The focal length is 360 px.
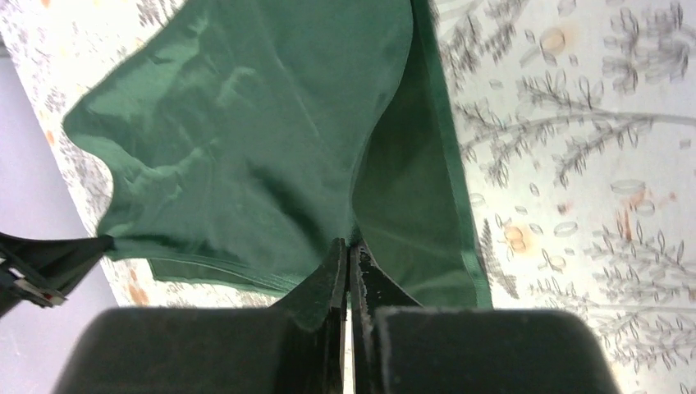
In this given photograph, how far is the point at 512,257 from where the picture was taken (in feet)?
0.627

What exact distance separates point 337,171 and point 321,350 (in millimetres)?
204

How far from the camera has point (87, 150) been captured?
0.459m

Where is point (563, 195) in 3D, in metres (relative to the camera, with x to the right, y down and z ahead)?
(0.100, -0.003, 0.167)

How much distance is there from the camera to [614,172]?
152mm

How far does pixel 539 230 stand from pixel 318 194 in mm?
150

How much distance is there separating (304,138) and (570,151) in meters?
0.164

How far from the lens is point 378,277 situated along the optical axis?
0.097 meters

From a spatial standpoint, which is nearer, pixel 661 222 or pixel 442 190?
pixel 661 222

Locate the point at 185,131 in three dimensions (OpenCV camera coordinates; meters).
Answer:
(-0.159, -0.067, 0.340)

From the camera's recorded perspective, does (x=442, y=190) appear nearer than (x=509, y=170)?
No

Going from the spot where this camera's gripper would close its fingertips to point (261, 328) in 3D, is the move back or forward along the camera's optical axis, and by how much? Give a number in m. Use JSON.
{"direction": "back", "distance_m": 0.117}

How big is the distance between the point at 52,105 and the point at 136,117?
270mm

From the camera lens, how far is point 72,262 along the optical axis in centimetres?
41.6

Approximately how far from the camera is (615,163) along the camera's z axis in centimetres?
15.0

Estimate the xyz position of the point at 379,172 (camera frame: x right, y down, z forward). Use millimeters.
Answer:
(18, -18, 222)

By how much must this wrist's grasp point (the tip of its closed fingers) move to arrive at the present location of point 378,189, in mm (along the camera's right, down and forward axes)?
(18, -26, 78)

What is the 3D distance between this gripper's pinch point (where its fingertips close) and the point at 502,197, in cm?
8.9

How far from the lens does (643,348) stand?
0.167m

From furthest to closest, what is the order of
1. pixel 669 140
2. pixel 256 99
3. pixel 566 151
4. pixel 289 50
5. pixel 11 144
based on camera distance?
pixel 11 144, pixel 256 99, pixel 289 50, pixel 566 151, pixel 669 140

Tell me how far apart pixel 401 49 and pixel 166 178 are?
12.43 inches

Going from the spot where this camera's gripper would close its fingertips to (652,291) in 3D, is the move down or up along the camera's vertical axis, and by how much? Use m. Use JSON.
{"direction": "down", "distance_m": 0.023}

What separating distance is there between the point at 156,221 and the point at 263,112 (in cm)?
25.6

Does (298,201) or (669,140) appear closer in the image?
(669,140)

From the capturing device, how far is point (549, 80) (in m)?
0.155

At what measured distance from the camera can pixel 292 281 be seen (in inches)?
12.58

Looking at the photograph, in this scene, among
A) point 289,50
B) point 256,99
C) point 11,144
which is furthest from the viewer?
point 11,144
